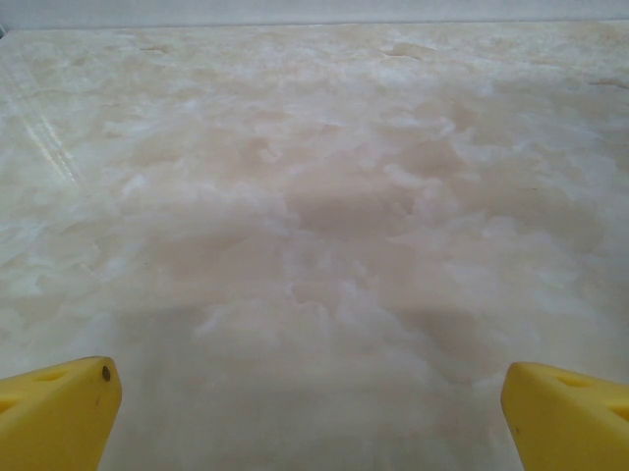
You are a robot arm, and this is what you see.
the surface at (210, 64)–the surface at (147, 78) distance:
5.1 cm
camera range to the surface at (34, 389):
7.3 cm
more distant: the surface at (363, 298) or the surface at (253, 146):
the surface at (253, 146)
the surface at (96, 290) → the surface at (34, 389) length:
11.5 cm
